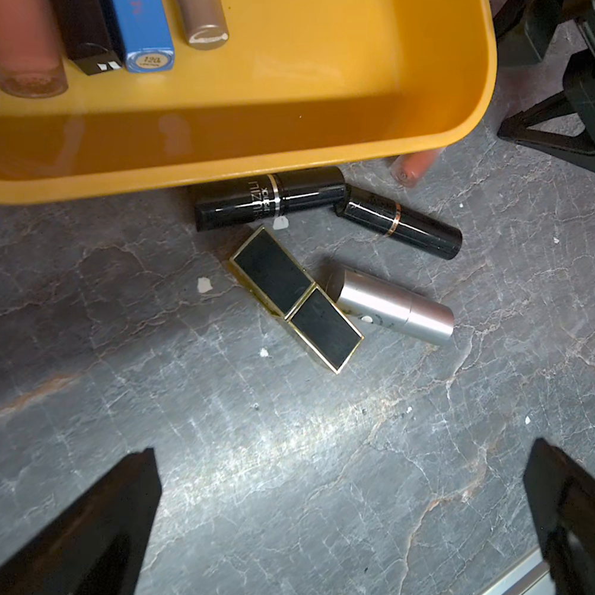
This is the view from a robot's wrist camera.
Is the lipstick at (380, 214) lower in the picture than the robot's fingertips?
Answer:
No
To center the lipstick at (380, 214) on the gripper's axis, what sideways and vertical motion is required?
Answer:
Right 2.1 cm / up 0.3 cm
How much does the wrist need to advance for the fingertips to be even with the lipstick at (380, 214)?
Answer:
13.8 cm
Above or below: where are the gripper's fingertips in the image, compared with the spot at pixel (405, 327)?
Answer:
Below
